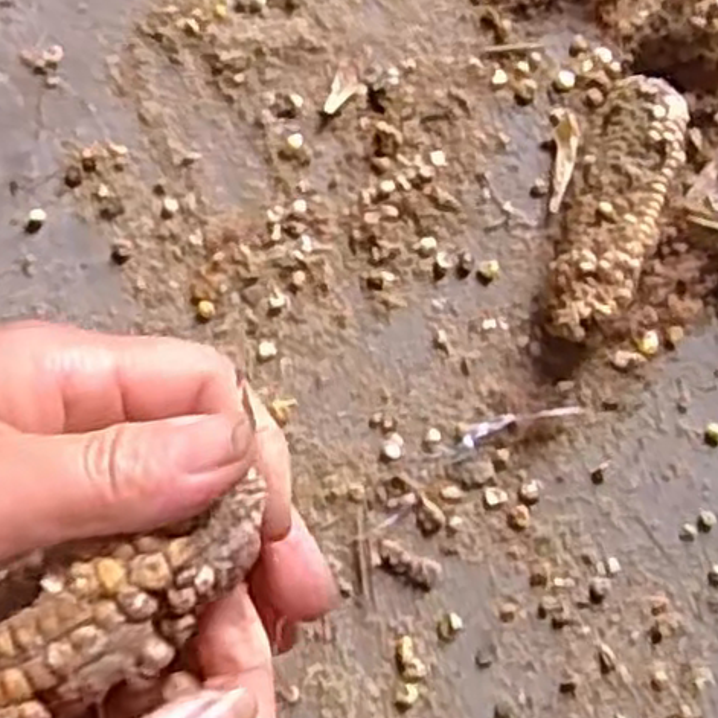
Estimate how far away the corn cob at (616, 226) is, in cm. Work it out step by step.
Edges: (658, 78), (570, 342)
Actual span: about 13.8 cm
Apparent span = sqrt((658 - 570)^2 + (342 - 78)^2) = 278 px
Focal length: about 1040 px
Distance from the camera = focal length * actual span / apparent span = 1040 * 13.8 / 278 = 51.6 cm
